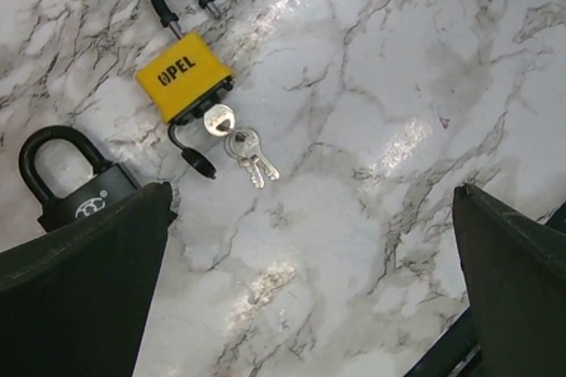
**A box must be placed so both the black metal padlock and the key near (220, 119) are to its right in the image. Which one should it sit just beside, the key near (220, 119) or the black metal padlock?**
The black metal padlock.

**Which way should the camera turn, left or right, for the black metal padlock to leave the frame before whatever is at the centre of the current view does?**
Right.

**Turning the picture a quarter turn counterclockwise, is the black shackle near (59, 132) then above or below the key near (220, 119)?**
Below.

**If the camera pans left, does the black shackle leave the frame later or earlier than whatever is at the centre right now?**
Later.

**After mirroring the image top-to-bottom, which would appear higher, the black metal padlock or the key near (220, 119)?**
The black metal padlock.

